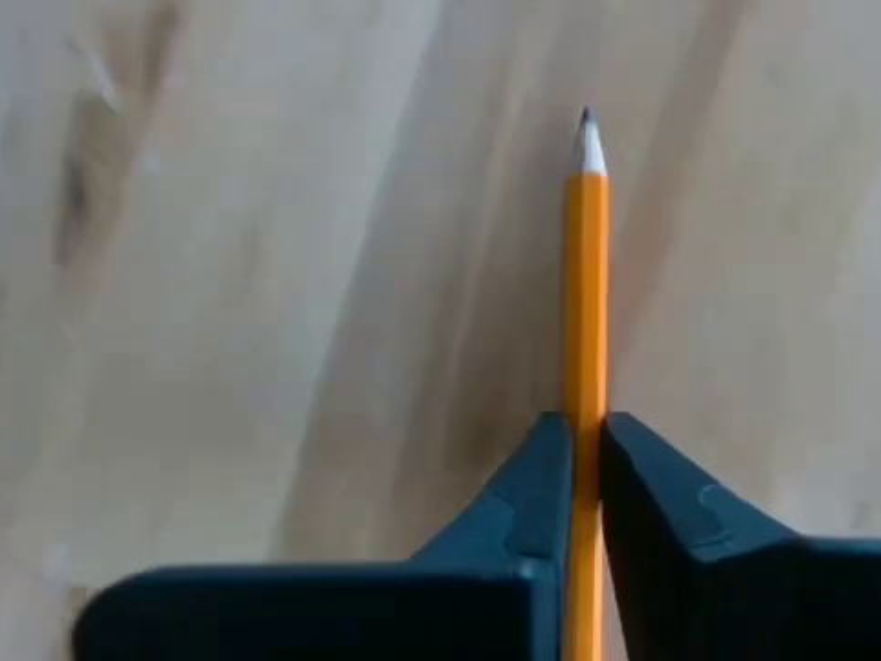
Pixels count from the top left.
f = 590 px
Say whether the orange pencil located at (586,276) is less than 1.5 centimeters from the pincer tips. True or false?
false
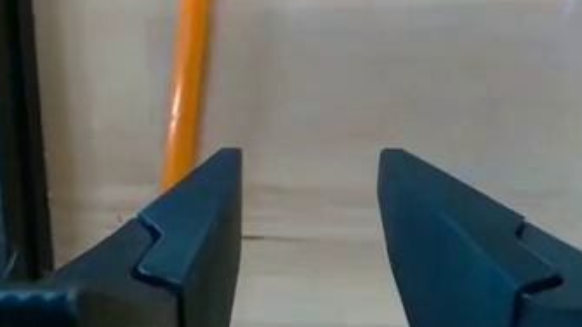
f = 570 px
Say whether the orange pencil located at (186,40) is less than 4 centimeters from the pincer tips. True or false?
false
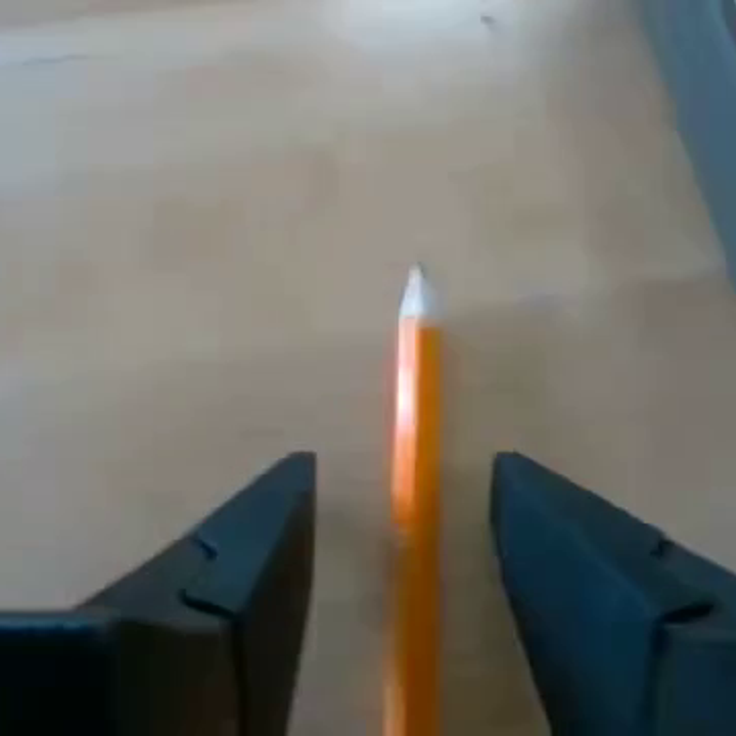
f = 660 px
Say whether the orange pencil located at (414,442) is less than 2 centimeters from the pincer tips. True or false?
true
